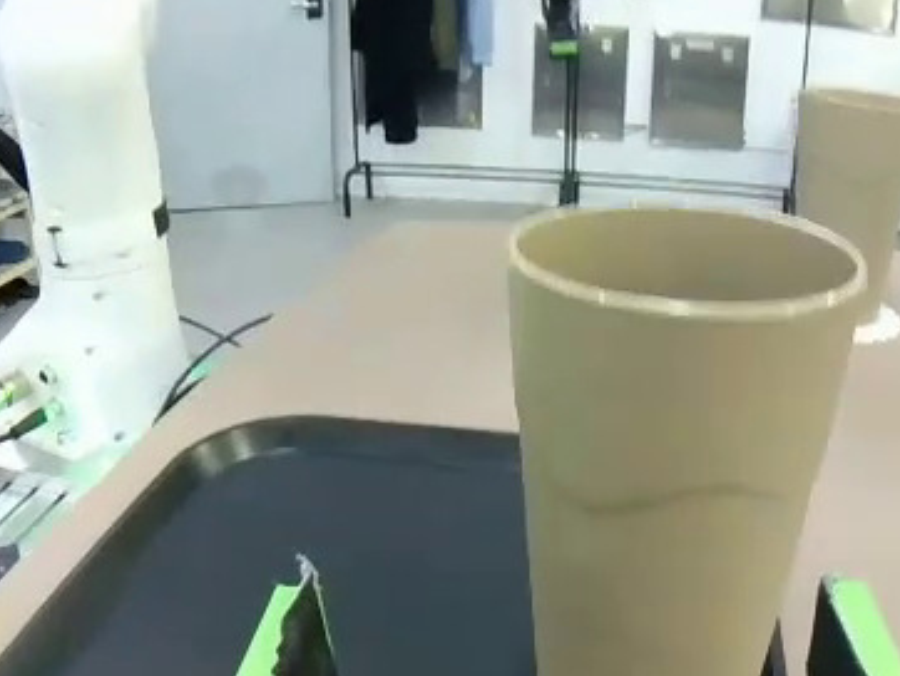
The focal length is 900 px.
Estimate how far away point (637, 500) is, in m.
0.197
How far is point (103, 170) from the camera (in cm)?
58.9
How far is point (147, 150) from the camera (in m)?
0.627
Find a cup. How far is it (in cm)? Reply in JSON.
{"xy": [679, 334], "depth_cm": 17.4}
